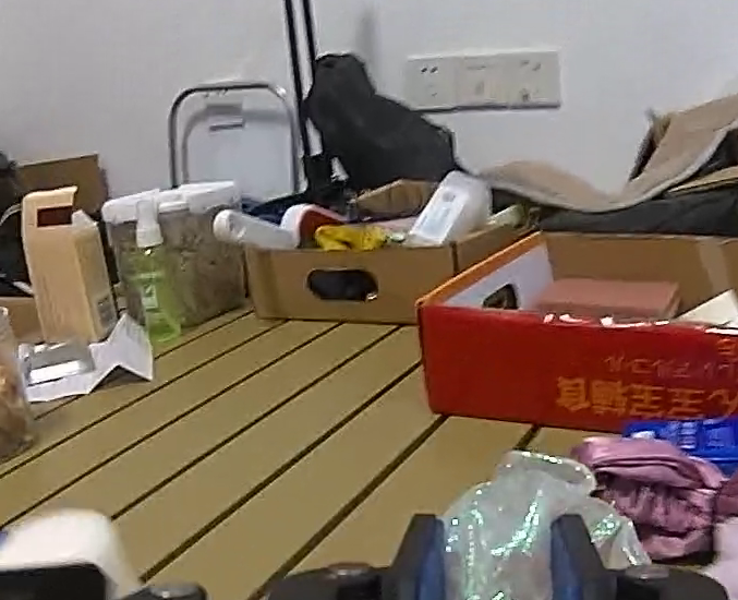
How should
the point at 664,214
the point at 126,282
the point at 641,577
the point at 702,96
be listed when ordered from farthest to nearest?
the point at 702,96 > the point at 126,282 > the point at 664,214 > the point at 641,577

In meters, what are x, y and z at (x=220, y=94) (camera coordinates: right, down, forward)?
(-0.287, -0.386, 1.487)

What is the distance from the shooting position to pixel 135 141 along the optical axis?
5.297ft

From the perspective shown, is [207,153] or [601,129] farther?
[207,153]

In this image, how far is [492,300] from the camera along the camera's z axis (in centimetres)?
57.6

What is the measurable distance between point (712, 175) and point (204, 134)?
1044 mm

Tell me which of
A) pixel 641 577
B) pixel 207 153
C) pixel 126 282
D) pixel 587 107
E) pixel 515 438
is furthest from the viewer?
pixel 207 153

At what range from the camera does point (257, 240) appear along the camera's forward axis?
0.73 meters

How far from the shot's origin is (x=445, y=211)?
0.68 meters

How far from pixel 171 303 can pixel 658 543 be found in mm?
537

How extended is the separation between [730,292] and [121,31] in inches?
54.14

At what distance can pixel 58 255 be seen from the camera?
737 mm

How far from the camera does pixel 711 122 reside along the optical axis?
0.82 m

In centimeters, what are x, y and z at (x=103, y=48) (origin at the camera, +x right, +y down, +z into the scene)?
(-57.4, -52.8, 159.9)

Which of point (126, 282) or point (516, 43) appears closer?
point (126, 282)

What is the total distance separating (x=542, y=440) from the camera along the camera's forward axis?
450 millimetres

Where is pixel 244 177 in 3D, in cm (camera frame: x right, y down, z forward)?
(-23.6, -22.9, 150.6)

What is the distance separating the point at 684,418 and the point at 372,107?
79.4 centimetres

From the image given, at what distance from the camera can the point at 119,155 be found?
5.396 feet

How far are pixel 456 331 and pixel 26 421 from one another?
30.3 centimetres

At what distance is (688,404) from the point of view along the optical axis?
41.3cm

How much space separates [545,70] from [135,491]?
97.0 cm
